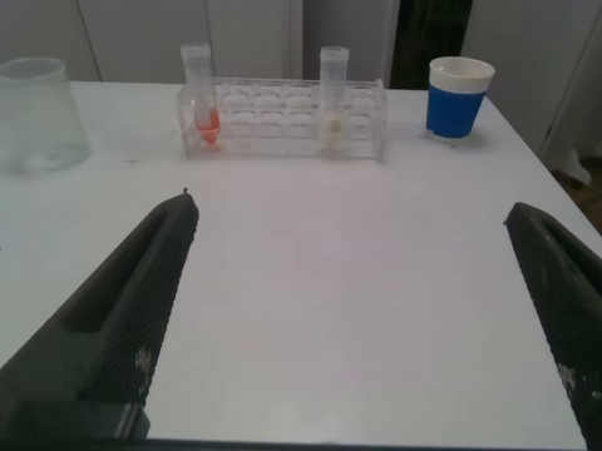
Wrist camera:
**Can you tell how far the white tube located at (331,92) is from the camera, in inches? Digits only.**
18.1

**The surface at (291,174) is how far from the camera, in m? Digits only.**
0.460

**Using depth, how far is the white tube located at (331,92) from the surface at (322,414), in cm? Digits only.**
34.2

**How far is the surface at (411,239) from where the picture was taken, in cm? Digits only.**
37.3

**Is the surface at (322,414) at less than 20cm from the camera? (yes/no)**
No

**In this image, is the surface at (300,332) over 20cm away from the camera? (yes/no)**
Yes

